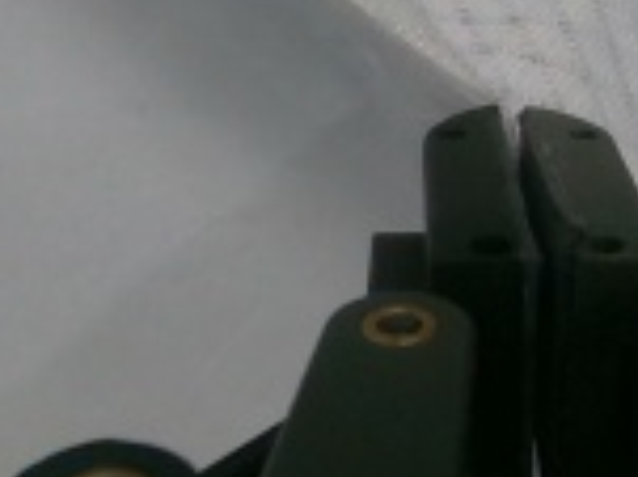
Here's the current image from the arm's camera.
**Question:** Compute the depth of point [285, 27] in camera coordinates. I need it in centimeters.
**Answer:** 13 centimeters

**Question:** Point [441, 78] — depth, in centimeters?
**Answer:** 12 centimeters

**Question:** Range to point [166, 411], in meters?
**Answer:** 0.12 meters

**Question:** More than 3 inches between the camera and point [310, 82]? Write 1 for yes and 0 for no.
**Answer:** 1

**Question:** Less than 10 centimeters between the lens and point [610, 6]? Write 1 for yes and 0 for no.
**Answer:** 0

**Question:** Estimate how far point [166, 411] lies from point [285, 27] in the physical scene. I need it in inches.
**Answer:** 2 inches

